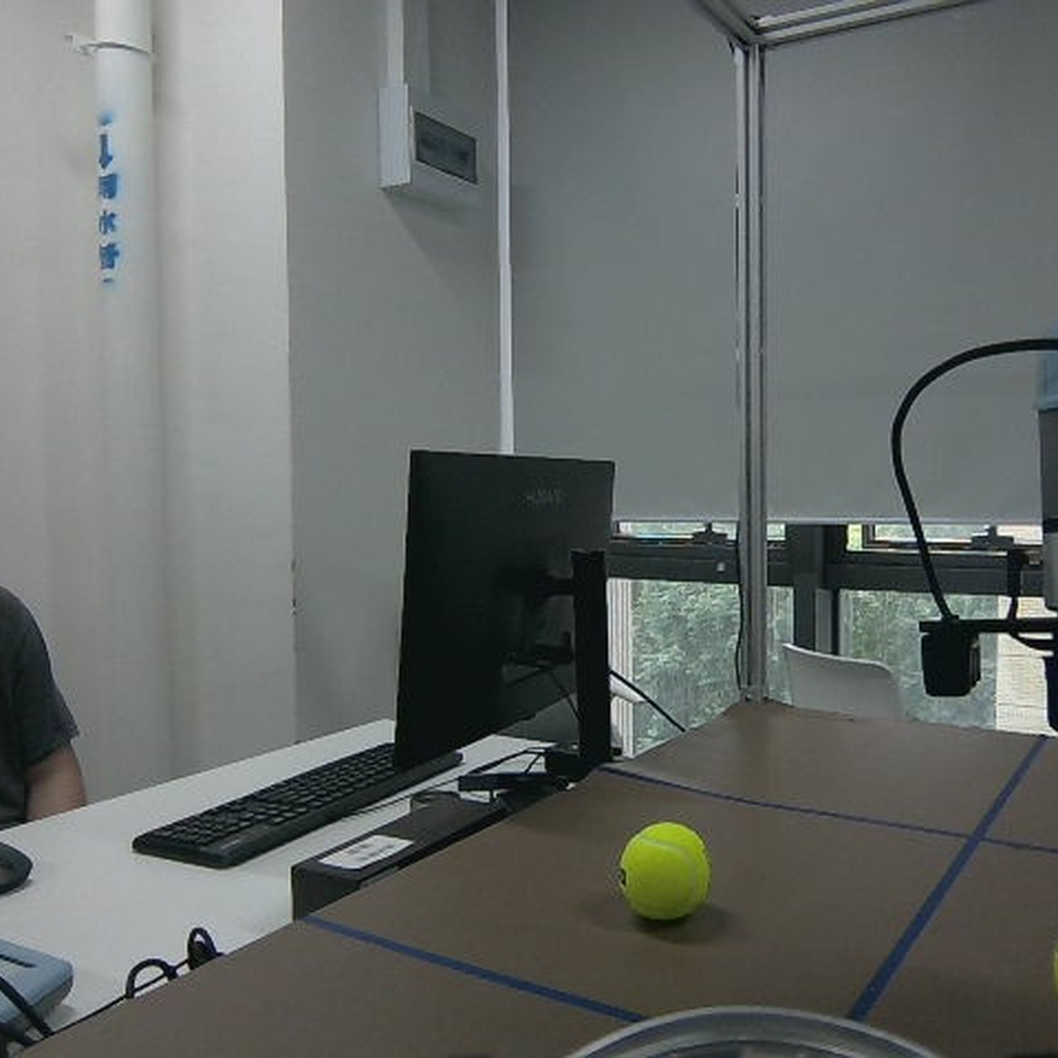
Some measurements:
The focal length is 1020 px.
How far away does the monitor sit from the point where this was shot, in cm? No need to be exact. 114cm
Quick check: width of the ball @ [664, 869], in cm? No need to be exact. 6cm
